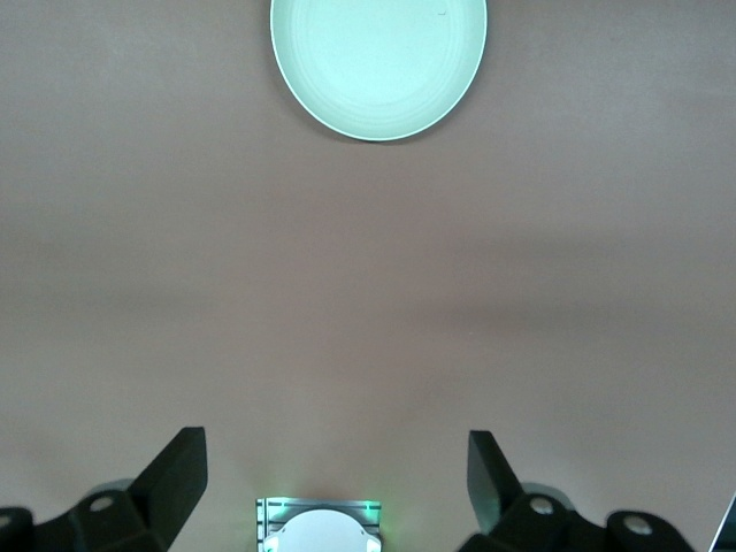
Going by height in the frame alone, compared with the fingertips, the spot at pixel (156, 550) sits lower.
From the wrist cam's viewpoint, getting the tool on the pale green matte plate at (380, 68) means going up.
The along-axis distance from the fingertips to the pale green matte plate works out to 36.0 cm.
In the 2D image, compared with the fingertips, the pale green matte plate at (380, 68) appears higher.
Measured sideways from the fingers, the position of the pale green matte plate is 2.4 cm to the right.
